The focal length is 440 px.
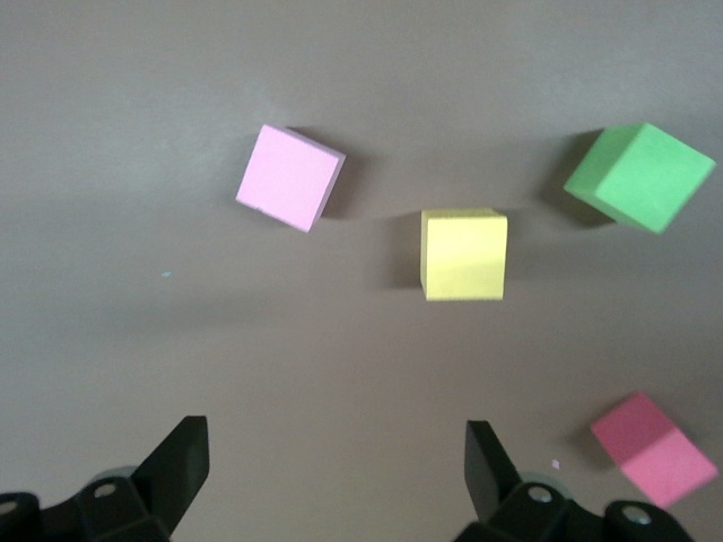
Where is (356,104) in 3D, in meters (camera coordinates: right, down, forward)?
(-0.007, -0.143, 0.365)

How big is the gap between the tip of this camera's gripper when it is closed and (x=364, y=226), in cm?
25.3

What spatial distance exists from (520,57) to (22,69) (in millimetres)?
416

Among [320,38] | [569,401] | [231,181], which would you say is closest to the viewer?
[320,38]

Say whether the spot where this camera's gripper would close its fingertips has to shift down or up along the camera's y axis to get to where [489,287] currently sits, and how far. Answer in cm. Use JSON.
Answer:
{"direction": "up", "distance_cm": 5.3}

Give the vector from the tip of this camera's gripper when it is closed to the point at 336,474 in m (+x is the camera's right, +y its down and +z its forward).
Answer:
(-0.021, 0.153, 0.307)

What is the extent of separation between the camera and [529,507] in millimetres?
99

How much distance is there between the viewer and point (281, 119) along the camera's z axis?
371 millimetres

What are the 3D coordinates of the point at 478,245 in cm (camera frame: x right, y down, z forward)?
(8.6, -2.3, 33.1)

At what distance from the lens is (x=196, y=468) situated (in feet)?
0.462

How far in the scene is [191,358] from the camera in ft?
1.441

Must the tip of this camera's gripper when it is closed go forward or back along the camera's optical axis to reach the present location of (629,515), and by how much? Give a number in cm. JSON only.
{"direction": "back", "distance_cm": 6.9}

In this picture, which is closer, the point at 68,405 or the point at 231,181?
the point at 231,181

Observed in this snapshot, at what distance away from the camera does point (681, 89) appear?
35.0cm

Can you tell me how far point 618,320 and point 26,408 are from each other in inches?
24.08

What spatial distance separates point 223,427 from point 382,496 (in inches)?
7.39

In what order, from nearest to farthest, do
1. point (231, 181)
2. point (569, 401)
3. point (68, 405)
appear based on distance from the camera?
point (231, 181), point (569, 401), point (68, 405)

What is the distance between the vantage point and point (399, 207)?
1.270ft

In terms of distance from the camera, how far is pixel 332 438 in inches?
18.03

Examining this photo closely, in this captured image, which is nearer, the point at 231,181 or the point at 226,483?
the point at 231,181

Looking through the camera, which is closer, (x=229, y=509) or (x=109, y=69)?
(x=109, y=69)

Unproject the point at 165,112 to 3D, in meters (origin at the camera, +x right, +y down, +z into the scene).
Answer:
(-0.171, -0.141, 0.373)

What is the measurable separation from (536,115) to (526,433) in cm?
30.7

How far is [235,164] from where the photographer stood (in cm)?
38.3

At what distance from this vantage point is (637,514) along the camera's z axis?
3.73 inches

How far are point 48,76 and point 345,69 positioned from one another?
25.4 centimetres

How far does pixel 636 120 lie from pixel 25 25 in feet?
1.673
